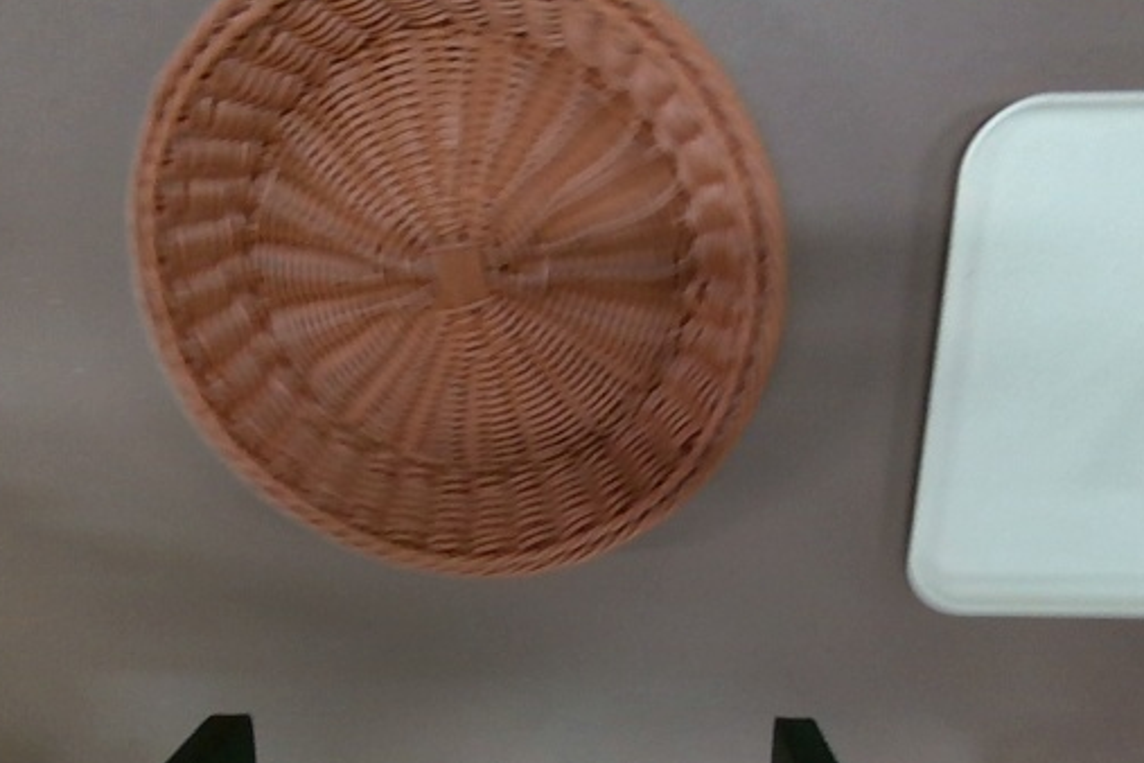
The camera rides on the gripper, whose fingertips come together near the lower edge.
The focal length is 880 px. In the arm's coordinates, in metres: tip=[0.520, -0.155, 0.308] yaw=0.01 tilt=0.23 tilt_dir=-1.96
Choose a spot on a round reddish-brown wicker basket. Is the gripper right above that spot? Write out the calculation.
Round reddish-brown wicker basket: at (461, 242)
Going straight down, the gripper lands at: (611, 334)
Error right in the picture: about -0.073 m
Error up in the picture: about 0.046 m
Picture right, in the arm's axes = (cos(yaw), sin(yaw)) = (cos(0.01), sin(0.01)) = (1.000, 0.010)
Picture up, in the arm's axes = (-sin(yaw), cos(yaw)) = (-0.010, 1.000)
Move = error right * picture right + error up * picture up = -0.073 * (1.000, 0.010) + 0.046 * (-0.010, 1.000) = (-0.073, 0.045) m
New position = tip + move = (0.520, -0.155) + (-0.073, 0.045) = (0.447, -0.110) m
Length of the move = sqrt((-0.073)^2 + 0.045^2) = 0.086 m
Lined up (within 0.02 m)? 0.086 >= 0.02, so no
